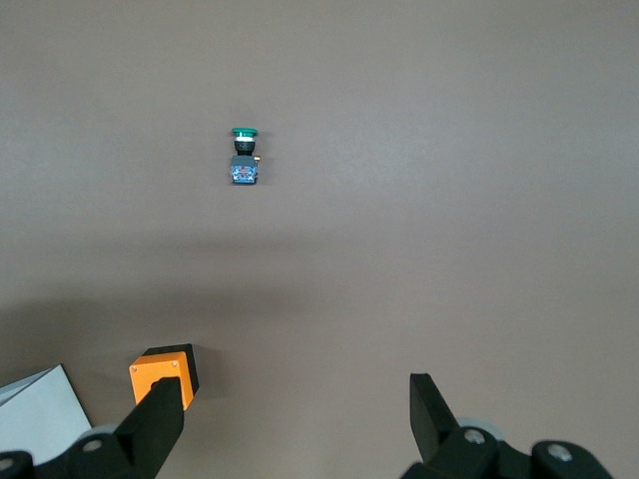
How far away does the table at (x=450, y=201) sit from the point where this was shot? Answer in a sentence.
The camera's distance to the table at (x=450, y=201) comes out to 0.587 meters.
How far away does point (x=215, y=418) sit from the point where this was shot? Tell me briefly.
The camera's distance to point (x=215, y=418) comes out to 0.631 meters.
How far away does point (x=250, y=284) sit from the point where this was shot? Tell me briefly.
The camera's distance to point (x=250, y=284) comes out to 0.601 meters.
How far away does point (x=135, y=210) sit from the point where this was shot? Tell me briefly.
The camera's distance to point (x=135, y=210) comes out to 0.583 meters.
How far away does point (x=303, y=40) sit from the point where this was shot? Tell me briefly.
The camera's distance to point (x=303, y=40) comes out to 0.552 meters.
